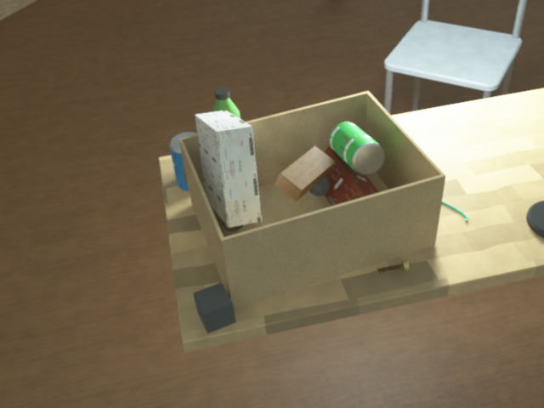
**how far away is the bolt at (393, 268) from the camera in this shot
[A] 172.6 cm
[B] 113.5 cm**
[B] 113.5 cm

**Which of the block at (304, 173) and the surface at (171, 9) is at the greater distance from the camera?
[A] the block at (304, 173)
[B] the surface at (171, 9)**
[B] the surface at (171, 9)

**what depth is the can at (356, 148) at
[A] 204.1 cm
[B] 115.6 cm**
[B] 115.6 cm

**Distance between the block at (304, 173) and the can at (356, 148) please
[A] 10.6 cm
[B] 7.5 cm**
[A] 10.6 cm

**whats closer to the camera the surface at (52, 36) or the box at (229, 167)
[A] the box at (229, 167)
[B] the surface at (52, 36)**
[A] the box at (229, 167)

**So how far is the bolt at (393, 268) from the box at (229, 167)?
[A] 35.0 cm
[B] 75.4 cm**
[A] 35.0 cm

